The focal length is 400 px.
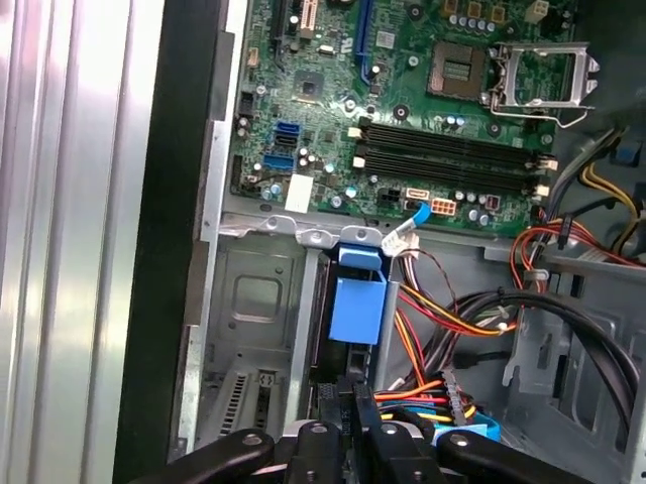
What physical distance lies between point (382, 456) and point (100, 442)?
0.314 metres

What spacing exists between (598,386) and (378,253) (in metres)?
0.243

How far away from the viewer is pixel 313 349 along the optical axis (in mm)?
170

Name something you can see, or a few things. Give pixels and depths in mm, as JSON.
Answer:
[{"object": "green motherboard", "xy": [404, 101], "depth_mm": 300}, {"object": "disk", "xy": [355, 304], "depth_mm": 164}]

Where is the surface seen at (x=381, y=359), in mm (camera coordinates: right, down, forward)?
(26, 49, 176)

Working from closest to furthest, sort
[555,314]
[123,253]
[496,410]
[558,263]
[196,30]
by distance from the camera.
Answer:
1. [196,30]
2. [555,314]
3. [558,263]
4. [123,253]
5. [496,410]

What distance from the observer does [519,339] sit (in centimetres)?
27.5

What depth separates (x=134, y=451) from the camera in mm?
144

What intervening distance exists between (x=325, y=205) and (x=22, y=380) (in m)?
0.274

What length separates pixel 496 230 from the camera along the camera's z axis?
31.3 centimetres

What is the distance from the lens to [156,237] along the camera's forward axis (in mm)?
141

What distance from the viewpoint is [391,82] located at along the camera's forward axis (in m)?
0.298

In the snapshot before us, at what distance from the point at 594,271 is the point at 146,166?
0.268 metres

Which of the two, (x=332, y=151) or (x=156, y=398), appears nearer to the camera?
(x=156, y=398)

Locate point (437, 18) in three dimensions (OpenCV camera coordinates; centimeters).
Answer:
(8.6, -17.2, 29.7)

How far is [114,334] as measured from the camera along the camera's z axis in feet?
1.028

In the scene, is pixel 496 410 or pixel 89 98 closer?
pixel 89 98

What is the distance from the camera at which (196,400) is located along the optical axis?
152mm
